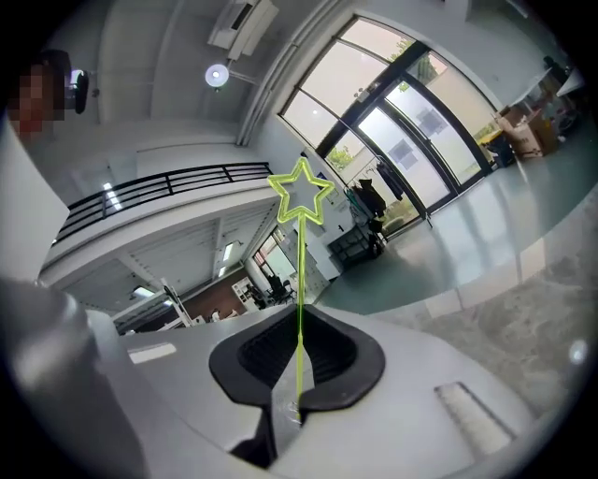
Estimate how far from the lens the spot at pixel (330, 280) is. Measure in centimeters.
about 335.4cm
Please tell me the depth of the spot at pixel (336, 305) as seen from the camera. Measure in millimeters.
about 2070mm
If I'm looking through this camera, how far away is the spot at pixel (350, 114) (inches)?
about 89.4in
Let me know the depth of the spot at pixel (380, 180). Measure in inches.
about 96.6in
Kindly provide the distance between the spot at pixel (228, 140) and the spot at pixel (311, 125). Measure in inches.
about 96.0in
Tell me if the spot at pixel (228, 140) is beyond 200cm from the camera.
yes
